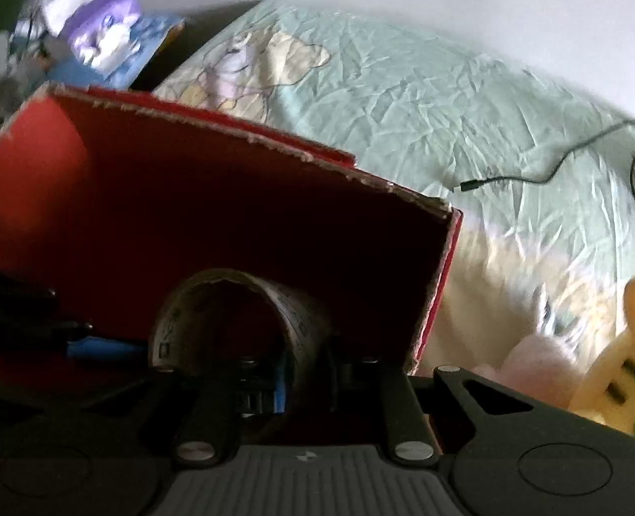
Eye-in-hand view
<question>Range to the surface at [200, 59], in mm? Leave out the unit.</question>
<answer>411</answer>
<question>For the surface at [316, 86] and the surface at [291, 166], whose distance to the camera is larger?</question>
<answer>surface at [316, 86]</answer>
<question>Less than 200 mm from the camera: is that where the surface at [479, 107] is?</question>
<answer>no</answer>
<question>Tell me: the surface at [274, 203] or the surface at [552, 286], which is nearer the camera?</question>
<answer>surface at [274, 203]</answer>
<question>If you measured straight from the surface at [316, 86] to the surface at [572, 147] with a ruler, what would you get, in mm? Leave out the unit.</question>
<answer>313</answer>
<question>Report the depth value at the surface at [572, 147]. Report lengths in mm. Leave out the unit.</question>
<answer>354</answer>
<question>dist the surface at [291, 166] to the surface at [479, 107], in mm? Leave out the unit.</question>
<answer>312</answer>
